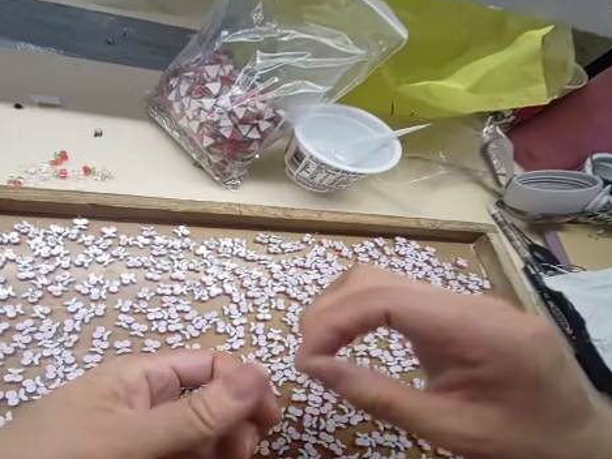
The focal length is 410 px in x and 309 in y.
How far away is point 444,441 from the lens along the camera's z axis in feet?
0.45

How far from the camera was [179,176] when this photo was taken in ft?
1.00

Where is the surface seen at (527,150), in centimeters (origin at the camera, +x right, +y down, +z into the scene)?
(21.7, -10.3, 51.0)

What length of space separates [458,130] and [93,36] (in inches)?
14.59

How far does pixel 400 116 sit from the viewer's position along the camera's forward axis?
0.43m

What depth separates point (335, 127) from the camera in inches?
14.03

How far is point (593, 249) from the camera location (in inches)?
17.59

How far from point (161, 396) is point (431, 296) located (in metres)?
0.11

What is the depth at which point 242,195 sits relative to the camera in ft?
1.04

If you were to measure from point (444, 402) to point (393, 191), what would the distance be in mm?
287

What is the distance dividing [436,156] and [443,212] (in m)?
0.08

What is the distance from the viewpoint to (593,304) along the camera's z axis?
36.1 cm

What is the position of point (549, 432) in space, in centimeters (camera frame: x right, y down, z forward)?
(7.3, 8.4, 13.8)

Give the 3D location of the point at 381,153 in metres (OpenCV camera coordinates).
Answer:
(0.053, -0.077, 0.361)

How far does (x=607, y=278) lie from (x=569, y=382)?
0.953 feet

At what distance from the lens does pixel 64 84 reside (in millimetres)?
313

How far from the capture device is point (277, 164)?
0.36 metres

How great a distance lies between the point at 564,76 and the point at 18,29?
455 mm
